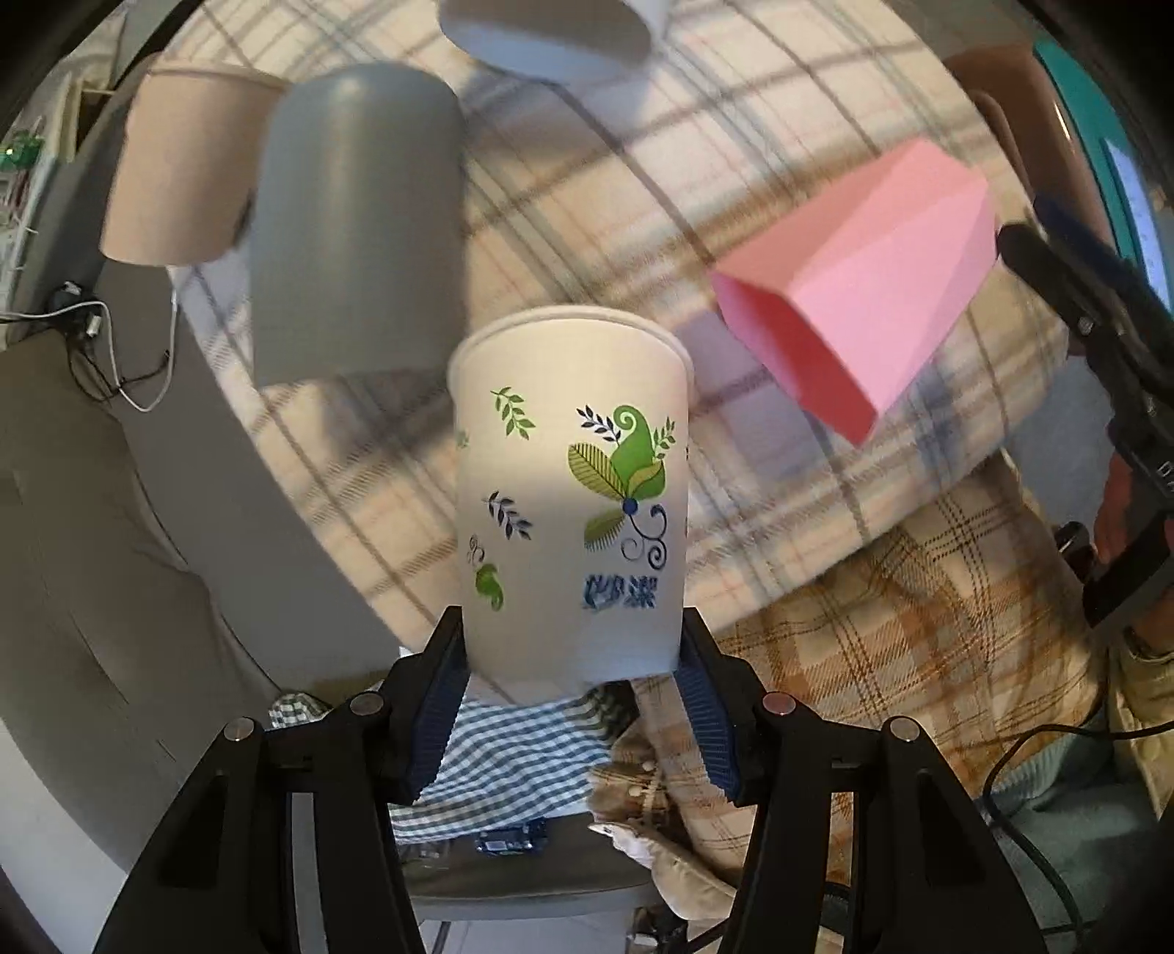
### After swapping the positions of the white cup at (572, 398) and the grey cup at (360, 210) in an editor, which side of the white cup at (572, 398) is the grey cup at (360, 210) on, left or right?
Right

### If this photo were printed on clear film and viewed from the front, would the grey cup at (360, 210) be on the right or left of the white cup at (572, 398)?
Left

